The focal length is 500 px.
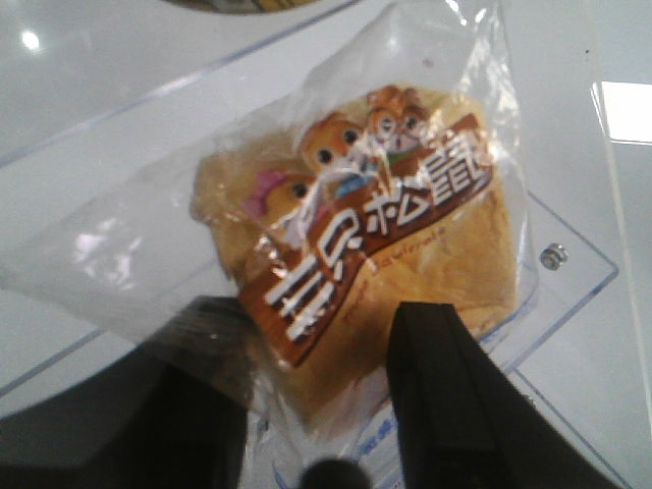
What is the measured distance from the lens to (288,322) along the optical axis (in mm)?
103

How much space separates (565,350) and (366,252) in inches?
8.27

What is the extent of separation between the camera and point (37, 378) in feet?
0.82

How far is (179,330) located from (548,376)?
229 millimetres

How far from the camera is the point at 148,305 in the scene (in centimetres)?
27.4

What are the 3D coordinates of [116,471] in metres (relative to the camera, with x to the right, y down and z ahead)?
(-0.027, 0.032, 0.066)

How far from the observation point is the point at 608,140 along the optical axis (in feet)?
1.18

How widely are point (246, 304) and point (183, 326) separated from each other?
0.042 feet

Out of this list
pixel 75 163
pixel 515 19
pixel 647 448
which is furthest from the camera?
pixel 515 19

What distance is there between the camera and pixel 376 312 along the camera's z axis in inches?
4.55

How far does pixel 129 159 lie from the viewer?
1.070ft

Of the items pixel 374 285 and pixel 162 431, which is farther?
pixel 374 285

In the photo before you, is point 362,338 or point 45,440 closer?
point 45,440

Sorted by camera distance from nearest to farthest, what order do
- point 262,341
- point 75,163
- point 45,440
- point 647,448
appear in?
point 45,440
point 262,341
point 647,448
point 75,163

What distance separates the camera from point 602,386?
0.26m

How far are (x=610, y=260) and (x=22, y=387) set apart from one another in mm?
332

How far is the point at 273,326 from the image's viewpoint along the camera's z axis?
0.10m

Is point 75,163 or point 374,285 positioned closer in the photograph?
point 374,285

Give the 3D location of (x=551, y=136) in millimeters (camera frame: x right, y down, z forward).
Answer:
(160, -61, 358)

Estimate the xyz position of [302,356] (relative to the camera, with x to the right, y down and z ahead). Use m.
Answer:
(-0.005, 0.028, 0.105)

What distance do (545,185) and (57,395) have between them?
0.32 meters

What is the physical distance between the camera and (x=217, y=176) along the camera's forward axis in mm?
114

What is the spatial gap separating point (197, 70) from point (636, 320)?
33.5 centimetres
